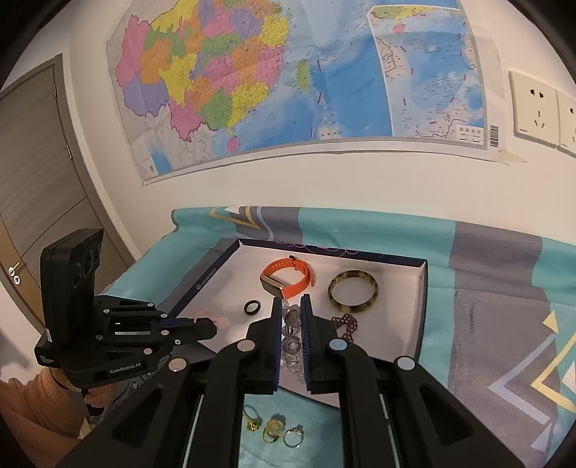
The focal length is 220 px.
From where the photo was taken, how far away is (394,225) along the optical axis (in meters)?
0.294

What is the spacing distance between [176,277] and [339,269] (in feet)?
0.988

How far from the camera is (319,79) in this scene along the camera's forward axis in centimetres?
23.1

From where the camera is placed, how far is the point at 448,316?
0.191 metres

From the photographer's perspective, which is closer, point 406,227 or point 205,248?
point 406,227

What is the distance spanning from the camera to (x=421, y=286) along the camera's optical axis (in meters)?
0.228

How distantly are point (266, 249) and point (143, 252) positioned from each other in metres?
1.221

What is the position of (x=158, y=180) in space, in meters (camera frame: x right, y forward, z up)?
(-0.406, 0.575, 0.214)

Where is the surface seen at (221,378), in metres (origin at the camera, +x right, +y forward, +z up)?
(-0.022, 0.060, -0.042)

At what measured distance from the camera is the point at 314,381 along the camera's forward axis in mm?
63

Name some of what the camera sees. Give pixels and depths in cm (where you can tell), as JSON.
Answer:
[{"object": "map-covered wall", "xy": [288, 90], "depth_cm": 25.9}, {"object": "door", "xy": [32, 172]}, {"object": "clear crystal bracelet", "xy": [292, 340]}]

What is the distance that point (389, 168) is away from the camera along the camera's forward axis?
0.267m

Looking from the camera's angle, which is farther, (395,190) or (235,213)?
(235,213)

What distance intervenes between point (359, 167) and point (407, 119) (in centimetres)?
10.1

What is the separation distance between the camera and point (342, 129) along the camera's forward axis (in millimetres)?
265

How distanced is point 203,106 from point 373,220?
376mm

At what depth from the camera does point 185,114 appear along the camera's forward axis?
0.368 metres

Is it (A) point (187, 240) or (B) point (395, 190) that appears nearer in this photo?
(B) point (395, 190)
